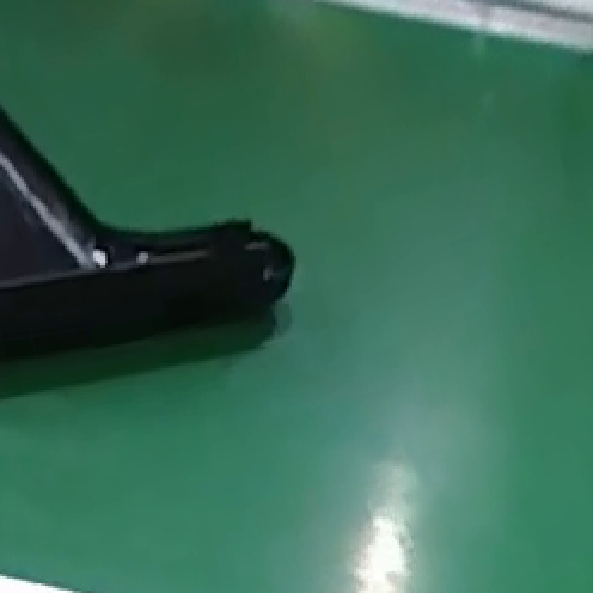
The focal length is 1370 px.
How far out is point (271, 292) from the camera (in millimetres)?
570

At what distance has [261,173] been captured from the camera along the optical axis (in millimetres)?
1125

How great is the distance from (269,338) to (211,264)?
1.81 inches

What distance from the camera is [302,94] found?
102.3 cm

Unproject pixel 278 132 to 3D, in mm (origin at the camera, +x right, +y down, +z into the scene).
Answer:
(-14, -126, 1072)

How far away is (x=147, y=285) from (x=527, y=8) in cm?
55.8

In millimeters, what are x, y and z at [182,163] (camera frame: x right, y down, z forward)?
(-91, -106, 1103)

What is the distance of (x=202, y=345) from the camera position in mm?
560

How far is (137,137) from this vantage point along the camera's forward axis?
1063 mm

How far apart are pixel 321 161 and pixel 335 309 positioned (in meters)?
0.46

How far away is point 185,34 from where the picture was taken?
0.94 metres

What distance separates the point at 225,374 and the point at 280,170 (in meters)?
0.59

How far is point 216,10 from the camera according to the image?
907 mm

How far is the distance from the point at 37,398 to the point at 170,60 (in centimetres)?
49.1

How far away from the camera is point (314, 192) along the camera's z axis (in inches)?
45.52

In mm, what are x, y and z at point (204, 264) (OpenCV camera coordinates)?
(-36, -13, 541)

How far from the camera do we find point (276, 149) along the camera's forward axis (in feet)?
3.60
